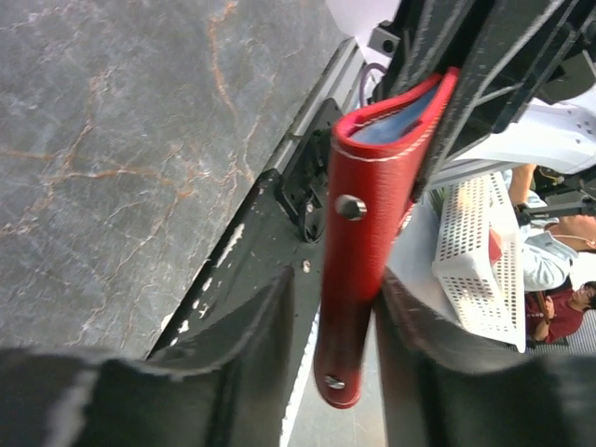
Is the spot at (128, 218) set back farther from the camera than the spot at (466, 221)? (yes/no) No.
How much more depth does the spot at (211, 279) have than the spot at (526, 66)? 0.128 m.
How far off is the spot at (589, 161) from whoever took this picture? 0.402 m.
Estimate the camera's range to the spot at (244, 31). 0.385 m.
Tell me the distance from the camera to the spot at (274, 57). 0.420 m.
Length of the straight line joining the spot at (128, 218) and the spot at (274, 57)? 0.256 m.
